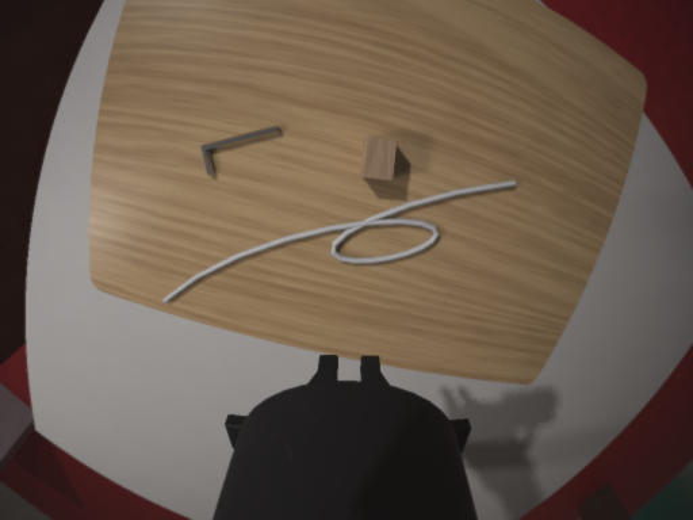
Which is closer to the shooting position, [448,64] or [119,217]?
[448,64]

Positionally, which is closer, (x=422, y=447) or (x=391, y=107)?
(x=422, y=447)

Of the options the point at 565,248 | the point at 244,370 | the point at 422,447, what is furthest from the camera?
the point at 244,370

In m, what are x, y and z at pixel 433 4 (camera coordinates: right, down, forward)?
(0.076, -0.224, 0.239)

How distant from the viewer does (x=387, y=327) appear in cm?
34.6

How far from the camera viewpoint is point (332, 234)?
1.022 feet

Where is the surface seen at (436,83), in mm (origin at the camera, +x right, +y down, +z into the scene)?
(78, -153, 265)

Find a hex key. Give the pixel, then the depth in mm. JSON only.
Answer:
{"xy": [233, 141], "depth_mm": 274}

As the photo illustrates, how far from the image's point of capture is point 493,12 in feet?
0.786

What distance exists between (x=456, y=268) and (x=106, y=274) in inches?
14.75

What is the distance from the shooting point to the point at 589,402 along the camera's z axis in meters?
0.411

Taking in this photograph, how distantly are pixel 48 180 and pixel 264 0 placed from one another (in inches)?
11.91

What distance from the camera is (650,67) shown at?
0.781 metres

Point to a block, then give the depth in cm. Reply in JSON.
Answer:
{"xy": [378, 159], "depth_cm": 26.5}

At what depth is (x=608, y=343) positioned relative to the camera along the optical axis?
37.1 cm

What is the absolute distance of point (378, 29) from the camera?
24.8 centimetres

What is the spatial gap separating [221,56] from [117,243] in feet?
0.705

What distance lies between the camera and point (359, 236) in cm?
31.2

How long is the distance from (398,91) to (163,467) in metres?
0.620
